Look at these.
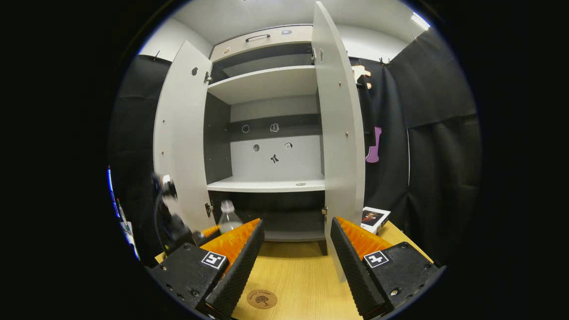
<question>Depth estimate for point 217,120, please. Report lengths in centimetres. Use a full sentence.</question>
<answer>The distance between the camera and point 217,120 comes out to 73.6 cm.</answer>
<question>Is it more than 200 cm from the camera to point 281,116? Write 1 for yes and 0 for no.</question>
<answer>0</answer>
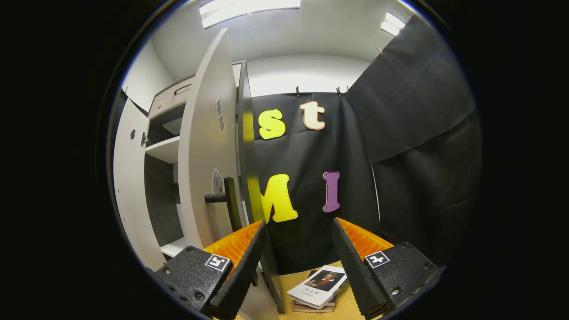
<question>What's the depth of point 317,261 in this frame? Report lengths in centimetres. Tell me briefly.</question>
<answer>The depth of point 317,261 is 82.4 cm.</answer>
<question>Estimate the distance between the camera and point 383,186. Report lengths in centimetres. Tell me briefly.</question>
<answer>Point 383,186 has a depth from the camera of 94.4 cm.</answer>
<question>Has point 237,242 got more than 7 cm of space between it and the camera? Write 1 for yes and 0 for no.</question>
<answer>1</answer>
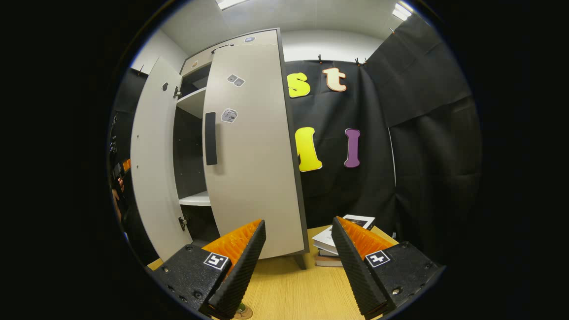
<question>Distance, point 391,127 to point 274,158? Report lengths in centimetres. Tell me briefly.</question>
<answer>Going straight from point 391,127 to point 274,158 covers 108.1 cm.</answer>
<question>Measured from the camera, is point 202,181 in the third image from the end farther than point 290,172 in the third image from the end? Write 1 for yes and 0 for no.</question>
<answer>0</answer>
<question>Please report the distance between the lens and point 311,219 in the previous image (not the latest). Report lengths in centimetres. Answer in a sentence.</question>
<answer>From the lens, point 311,219 in the previous image (not the latest) is about 88.0 cm away.</answer>
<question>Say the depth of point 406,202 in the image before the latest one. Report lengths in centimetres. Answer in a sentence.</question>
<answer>Point 406,202 in the image before the latest one lies at roughly 73.8 cm from the camera.</answer>
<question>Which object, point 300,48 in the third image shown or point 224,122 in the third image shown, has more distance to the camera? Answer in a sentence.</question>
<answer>Comparing point 300,48 in the third image shown with point 224,122 in the third image shown, the object at greater depth is point 300,48 in the third image shown.</answer>
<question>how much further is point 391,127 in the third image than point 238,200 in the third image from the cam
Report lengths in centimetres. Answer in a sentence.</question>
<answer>Measured from the camera, point 391,127 in the third image sits behind point 238,200 in the third image by 61.4 cm.</answer>
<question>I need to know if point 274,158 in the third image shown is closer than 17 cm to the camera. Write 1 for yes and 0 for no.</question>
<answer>0</answer>
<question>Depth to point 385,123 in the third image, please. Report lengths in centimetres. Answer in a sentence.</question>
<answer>The scene depth at point 385,123 in the third image is 103.2 cm.</answer>
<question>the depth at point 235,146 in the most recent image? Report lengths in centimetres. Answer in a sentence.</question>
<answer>From the lens, point 235,146 in the most recent image is about 38.6 cm away.</answer>
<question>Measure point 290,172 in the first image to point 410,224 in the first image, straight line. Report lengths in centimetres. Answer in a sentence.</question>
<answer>Measured in 3D, the distance from point 290,172 in the first image to point 410,224 in the first image is 118.2 cm.</answer>
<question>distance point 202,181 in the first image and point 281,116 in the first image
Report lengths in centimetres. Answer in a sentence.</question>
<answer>The 3D distance between point 202,181 in the first image and point 281,116 in the first image comes to 54.7 cm.</answer>
